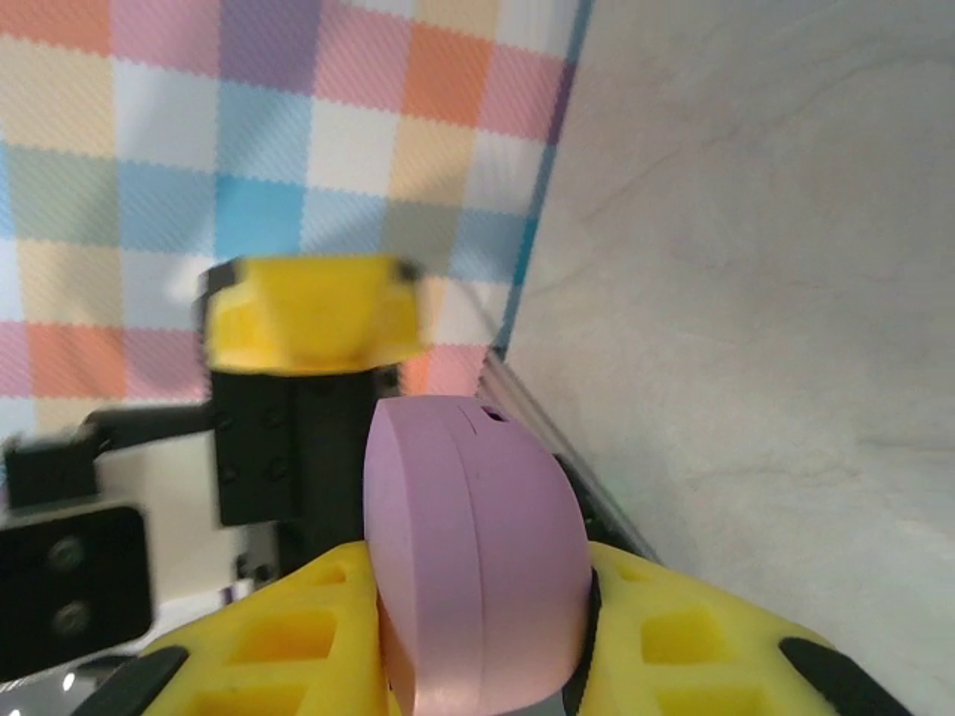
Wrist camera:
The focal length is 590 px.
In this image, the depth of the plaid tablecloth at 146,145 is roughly 55.2 cm.
